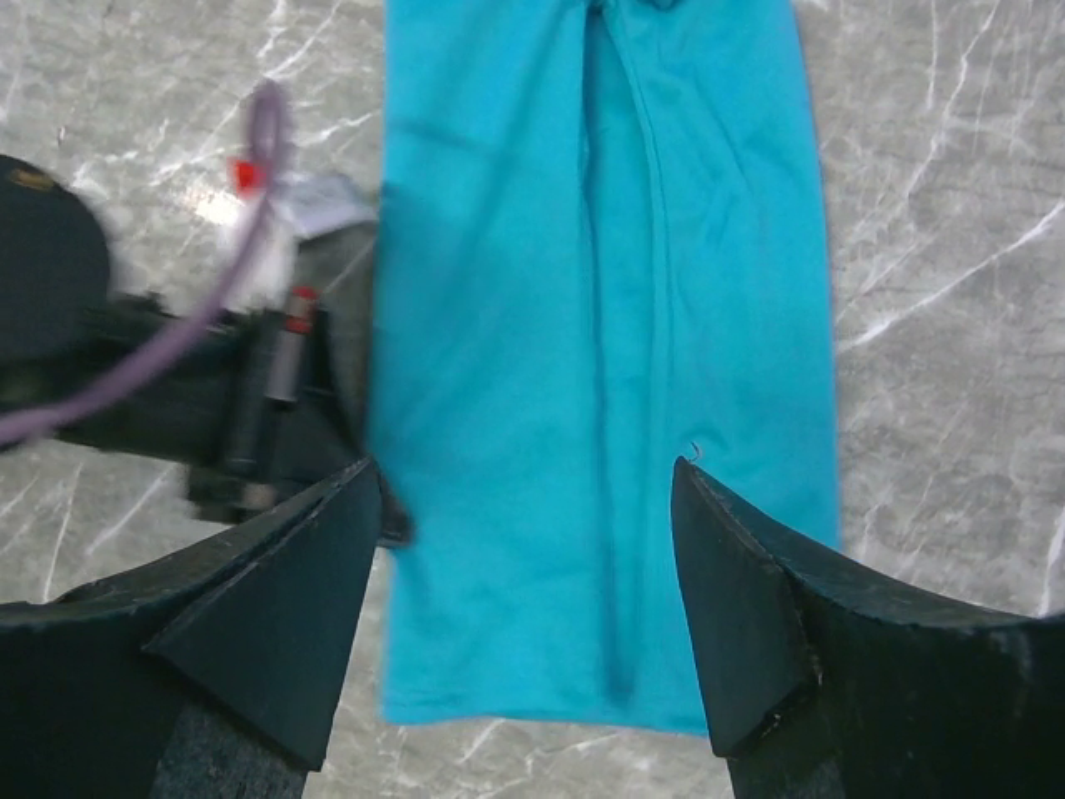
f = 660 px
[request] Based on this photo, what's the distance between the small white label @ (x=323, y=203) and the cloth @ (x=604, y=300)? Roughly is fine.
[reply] about 14cm
